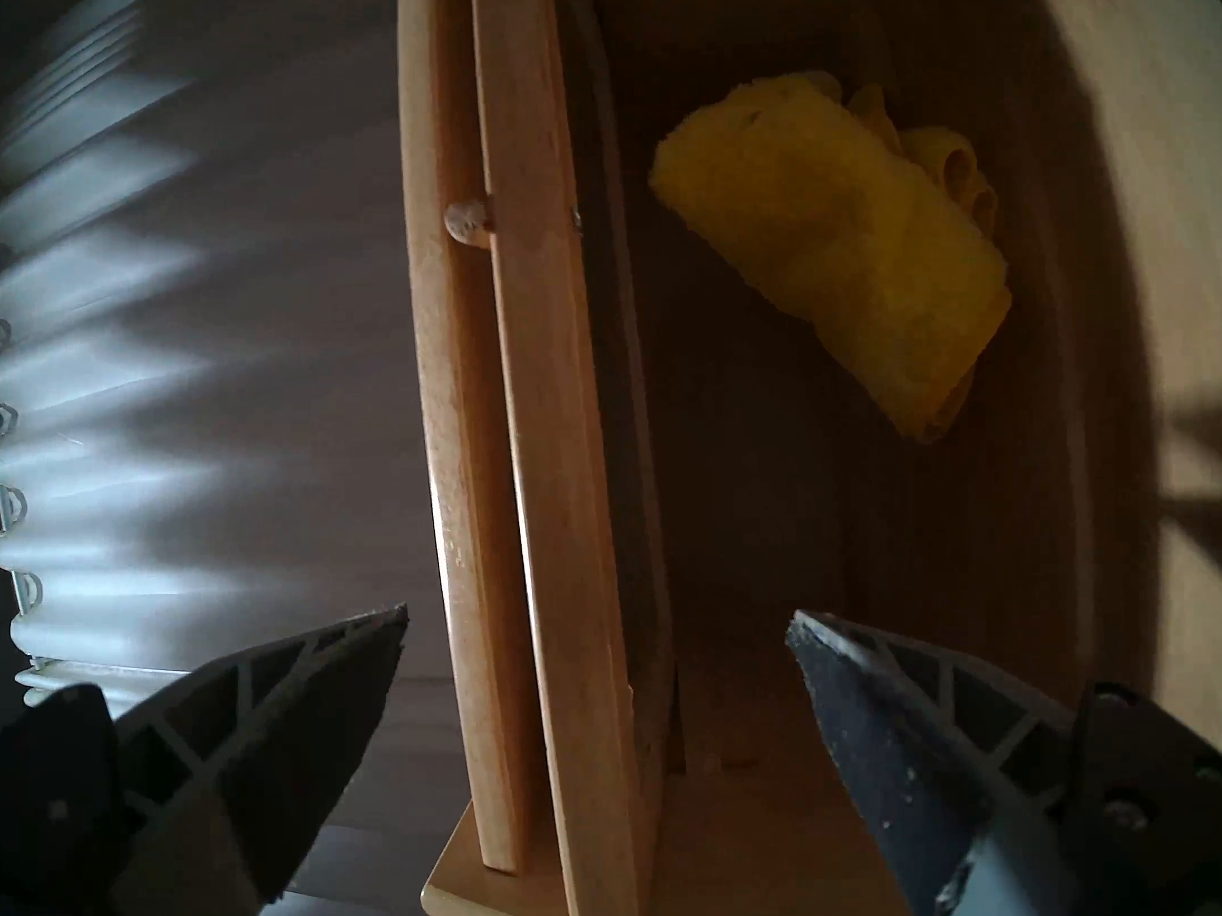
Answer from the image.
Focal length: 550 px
Let's figure out how wide the yellow towel at (828,222) is. Give it in mm. Just the number.
78

How far away from the viewer does the yellow towel at (828,222) sit, in mm? Just the number.
201

